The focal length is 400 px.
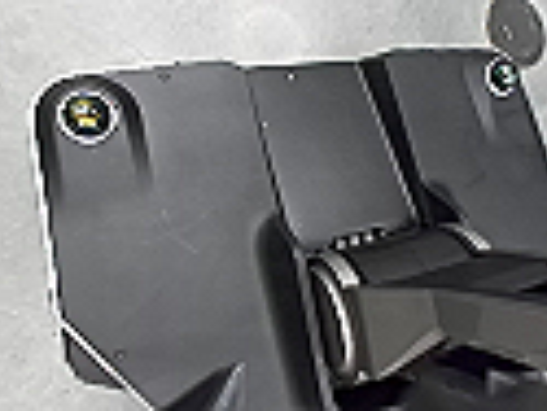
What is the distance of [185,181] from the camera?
1.411ft

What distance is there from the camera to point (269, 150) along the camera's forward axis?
0.495 metres

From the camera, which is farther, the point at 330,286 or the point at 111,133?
the point at 111,133

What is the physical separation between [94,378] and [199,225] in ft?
0.579

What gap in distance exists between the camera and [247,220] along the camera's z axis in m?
0.432

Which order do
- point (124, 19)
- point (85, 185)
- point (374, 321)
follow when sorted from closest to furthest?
point (374, 321) → point (85, 185) → point (124, 19)

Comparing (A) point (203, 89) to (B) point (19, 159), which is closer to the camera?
(A) point (203, 89)

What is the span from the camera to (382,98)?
539 millimetres

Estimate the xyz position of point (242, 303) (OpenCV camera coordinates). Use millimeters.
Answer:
(-31, 101, 412)

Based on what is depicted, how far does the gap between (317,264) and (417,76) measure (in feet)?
1.054

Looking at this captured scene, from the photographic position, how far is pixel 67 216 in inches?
15.74

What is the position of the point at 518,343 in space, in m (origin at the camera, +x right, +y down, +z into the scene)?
(0.150, 0.085, 0.234)

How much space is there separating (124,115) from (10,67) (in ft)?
1.270

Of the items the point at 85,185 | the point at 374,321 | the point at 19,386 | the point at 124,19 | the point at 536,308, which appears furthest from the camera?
the point at 124,19

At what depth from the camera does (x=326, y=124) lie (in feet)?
1.733

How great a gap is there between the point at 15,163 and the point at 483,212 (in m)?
0.711

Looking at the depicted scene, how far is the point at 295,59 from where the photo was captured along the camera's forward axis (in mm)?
806

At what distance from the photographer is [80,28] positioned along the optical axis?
70.7 centimetres

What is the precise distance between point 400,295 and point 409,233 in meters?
0.111

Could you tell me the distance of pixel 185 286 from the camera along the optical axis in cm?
40.8

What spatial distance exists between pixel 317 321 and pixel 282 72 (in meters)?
0.337

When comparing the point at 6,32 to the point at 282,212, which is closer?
the point at 282,212

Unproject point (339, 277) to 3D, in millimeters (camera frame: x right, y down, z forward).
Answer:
(60, 66, 360)
